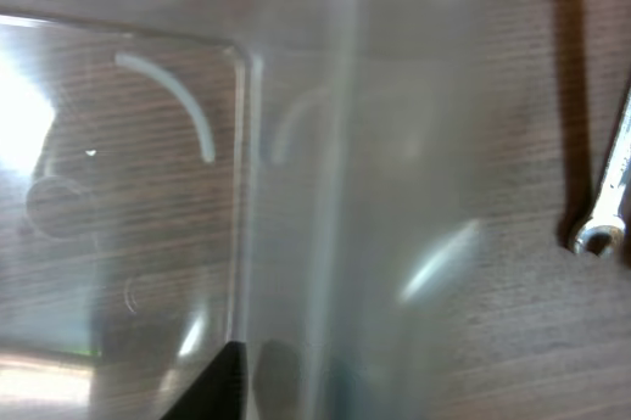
- Where does the silver wrench at 602,227 sit, left or right, with respect to the gripper?
- right
- What's the approach-axis offset to the silver wrench at 602,227 from the fingertips?
- 62 mm
